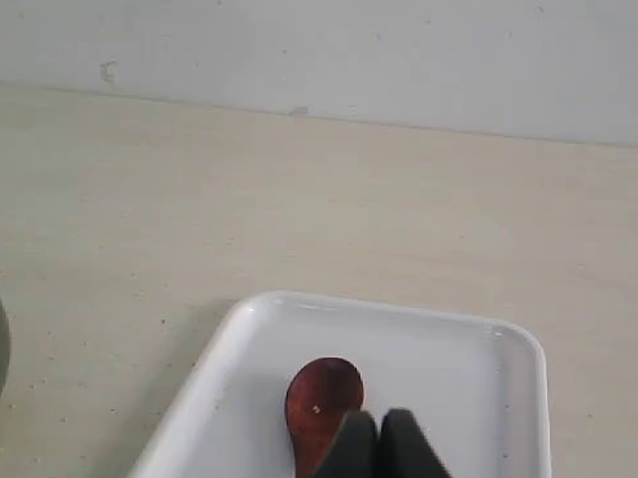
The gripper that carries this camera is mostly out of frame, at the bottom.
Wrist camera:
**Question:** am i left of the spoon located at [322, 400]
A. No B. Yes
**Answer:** A. No

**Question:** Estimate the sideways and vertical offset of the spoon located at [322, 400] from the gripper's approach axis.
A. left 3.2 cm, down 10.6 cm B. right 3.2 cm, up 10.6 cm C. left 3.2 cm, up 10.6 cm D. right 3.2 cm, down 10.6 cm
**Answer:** A. left 3.2 cm, down 10.6 cm

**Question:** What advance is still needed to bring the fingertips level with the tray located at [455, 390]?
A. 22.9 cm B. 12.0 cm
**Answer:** A. 22.9 cm

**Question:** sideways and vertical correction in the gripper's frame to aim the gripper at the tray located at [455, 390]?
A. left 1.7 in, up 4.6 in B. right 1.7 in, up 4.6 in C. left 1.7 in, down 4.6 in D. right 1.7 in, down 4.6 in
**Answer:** D. right 1.7 in, down 4.6 in

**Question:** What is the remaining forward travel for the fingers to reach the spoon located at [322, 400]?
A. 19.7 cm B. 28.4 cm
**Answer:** A. 19.7 cm

